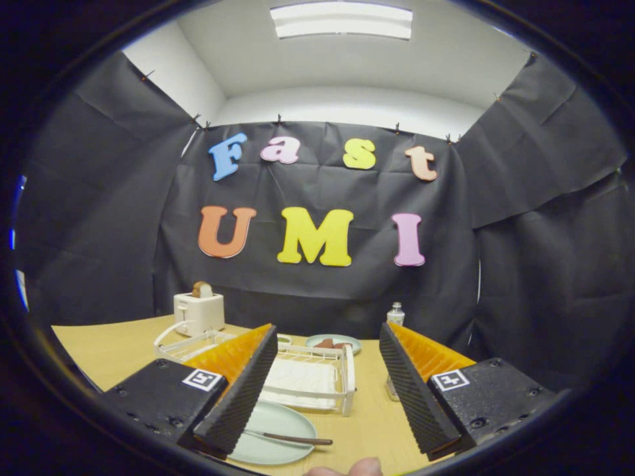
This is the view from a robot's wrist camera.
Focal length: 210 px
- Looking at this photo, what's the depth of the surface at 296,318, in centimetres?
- That's 92.3 cm.
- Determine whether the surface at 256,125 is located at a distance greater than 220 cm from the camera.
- No.
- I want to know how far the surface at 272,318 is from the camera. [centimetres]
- That's 92.4 cm.
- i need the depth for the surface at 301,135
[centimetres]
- 121.6 cm, roughly.
